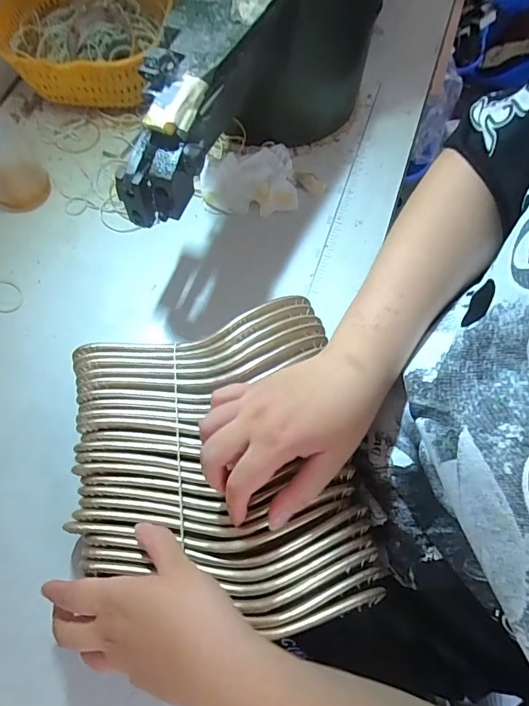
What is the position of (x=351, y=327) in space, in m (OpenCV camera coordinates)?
(0.063, -0.018, 0.322)

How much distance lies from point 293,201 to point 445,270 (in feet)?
0.798

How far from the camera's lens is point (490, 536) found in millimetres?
211

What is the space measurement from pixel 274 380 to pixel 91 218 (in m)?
0.330

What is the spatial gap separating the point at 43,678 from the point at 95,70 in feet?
1.949

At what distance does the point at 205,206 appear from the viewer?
0.515 meters

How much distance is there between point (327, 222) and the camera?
0.520 meters

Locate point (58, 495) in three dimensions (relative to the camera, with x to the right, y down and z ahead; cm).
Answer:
(-19.0, 13.2, 38.2)

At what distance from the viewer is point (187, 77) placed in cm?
32.8

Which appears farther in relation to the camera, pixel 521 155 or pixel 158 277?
pixel 158 277

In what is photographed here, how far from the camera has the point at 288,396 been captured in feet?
0.966

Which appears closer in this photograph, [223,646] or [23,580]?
[223,646]

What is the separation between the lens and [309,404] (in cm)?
28.7

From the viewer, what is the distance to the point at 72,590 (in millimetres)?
281

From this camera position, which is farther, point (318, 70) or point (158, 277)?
point (318, 70)

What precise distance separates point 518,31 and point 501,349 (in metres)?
1.762

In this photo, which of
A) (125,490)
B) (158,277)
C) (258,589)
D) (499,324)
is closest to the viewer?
(499,324)

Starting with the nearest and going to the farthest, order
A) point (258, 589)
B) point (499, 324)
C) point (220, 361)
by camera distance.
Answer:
point (499, 324)
point (258, 589)
point (220, 361)

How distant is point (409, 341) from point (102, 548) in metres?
0.278

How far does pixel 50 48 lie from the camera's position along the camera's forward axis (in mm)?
523

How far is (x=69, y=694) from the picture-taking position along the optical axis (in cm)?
31.9

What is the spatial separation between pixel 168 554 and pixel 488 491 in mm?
204

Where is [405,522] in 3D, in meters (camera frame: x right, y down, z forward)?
(0.101, 0.122, 0.307)
